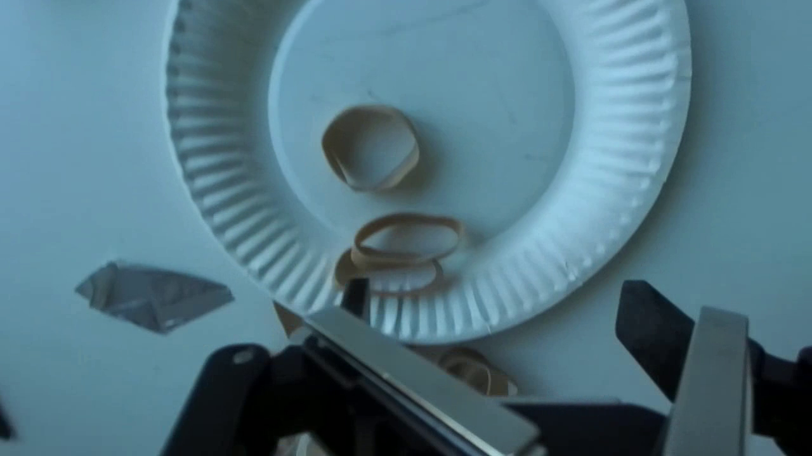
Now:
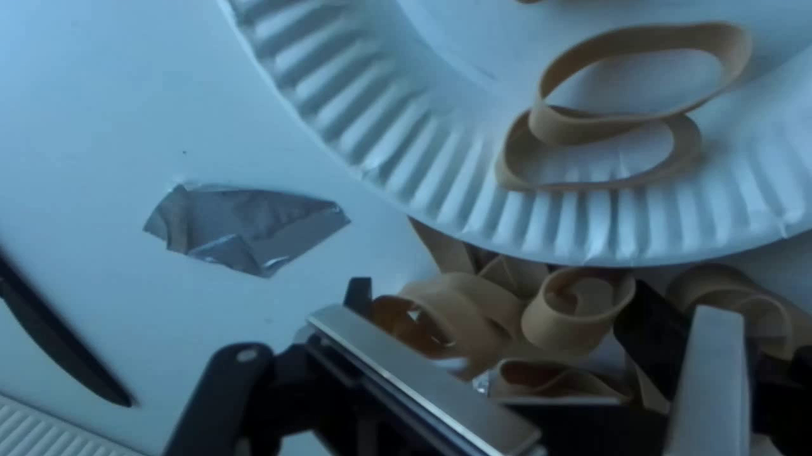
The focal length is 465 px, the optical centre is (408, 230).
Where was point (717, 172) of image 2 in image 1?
[456, 293]
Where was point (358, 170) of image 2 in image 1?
[245, 268]
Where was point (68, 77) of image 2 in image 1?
[47, 182]
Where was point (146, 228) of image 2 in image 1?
[76, 289]
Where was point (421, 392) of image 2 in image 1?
on the gripper
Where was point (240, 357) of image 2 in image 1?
on the gripper
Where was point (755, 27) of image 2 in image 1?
[470, 221]
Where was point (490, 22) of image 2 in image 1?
[335, 196]
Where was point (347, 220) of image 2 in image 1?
[232, 298]
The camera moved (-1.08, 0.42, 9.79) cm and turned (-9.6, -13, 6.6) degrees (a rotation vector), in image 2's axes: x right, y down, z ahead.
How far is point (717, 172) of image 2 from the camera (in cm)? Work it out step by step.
Match in image 1: (456, 293)
Lens distortion: small
Corrected for the turn = (456, 293) rotated by (9.6, 13, -6.6) degrees = (569, 203)
Parallax in x = 569 - 717 = -148 px
Pixels from centre = 569 - 408 = 161 px
Depth = (focal length * move right - pixels from centre * move ahead) / parallax = (465 * (-1.08) - 161 * 9.79) / (-148) = (-502.2 - 1576.19) / (-148) = -2078.39 / (-148) = 14.0 cm
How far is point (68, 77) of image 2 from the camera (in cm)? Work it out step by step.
Match in image 1: (47, 182)
Lens distortion: small
Corrected for the turn = (47, 182) rotated by (9.6, 13, -6.6) degrees = (180, 145)
Parallax in x = 180 - 68 = 112 px
Pixels from centre = 180 - 408 = -228 px
Depth = (focal length * move right - pixels from centre * move ahead) / parallax = (465 * (-1.08) - (-228) * 9.79) / 112 = (-502.2 - (-2232.12)) / 112 = 1729.92 / 112 = 15.4 cm
